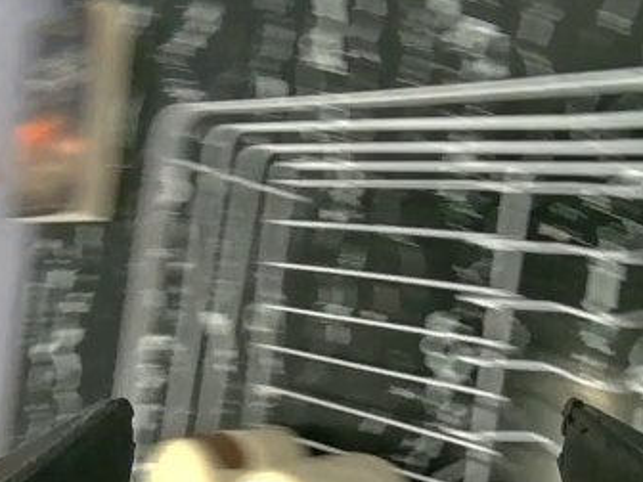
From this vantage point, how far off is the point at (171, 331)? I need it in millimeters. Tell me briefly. In camera coordinates, the point at (171, 331) has a depth of 649 millimeters.
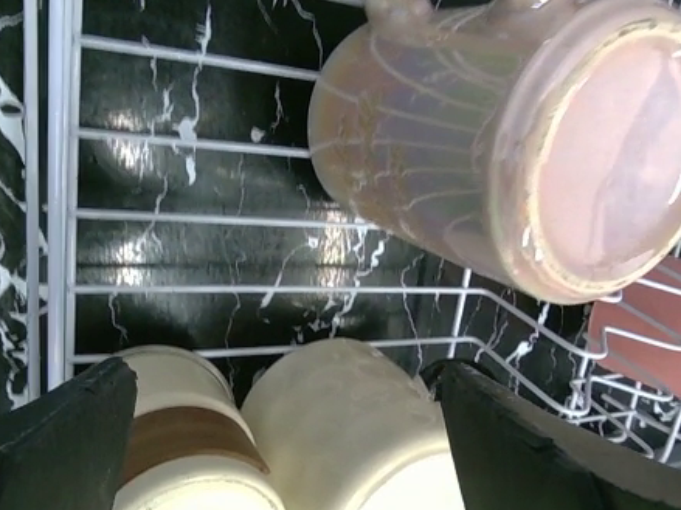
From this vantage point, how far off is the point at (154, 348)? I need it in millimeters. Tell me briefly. In camera coordinates, the point at (154, 348) has a depth of 246 millimeters.
